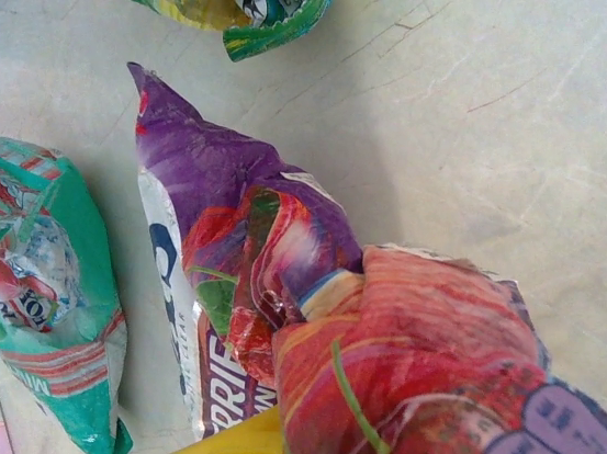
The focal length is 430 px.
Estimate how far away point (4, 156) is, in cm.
21.1
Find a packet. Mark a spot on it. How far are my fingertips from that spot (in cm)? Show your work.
Where the fingertips would meet: pixel (338, 427), depth ≈ 9.3 cm
Packet: pixel (55, 320), depth ≈ 18.4 cm
Ahead = object depth − fingertip depth = 18.4 − 9.3 = 9.1 cm
Right of the fingertips ≈ -12.0 cm
Down from the fingertips ≈ -1.1 cm
Straight-line distance = √(ahead² + right² + down²) = √(9.1² + (-12.0)² + (-1.1)²) = 15.1 cm
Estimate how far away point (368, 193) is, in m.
0.129
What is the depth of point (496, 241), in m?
0.110
